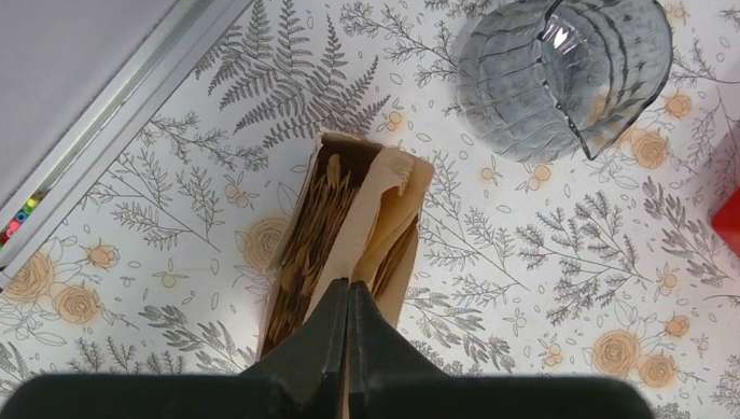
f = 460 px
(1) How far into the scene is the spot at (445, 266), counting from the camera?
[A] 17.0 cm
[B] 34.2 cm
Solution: [B] 34.2 cm
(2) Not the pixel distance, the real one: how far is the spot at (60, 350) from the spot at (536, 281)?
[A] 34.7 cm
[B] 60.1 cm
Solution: [A] 34.7 cm
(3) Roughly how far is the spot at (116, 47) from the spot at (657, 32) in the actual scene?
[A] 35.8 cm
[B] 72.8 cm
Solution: [A] 35.8 cm
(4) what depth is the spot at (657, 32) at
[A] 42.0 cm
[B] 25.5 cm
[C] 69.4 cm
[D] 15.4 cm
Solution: [B] 25.5 cm
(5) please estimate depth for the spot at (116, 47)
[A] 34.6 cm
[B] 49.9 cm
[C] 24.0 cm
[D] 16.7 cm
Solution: [A] 34.6 cm
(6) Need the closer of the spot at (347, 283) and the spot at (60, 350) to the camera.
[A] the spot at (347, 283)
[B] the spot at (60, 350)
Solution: [A] the spot at (347, 283)
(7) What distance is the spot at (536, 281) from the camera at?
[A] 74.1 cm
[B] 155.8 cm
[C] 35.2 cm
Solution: [C] 35.2 cm
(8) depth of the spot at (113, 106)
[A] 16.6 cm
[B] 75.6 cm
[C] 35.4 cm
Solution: [C] 35.4 cm
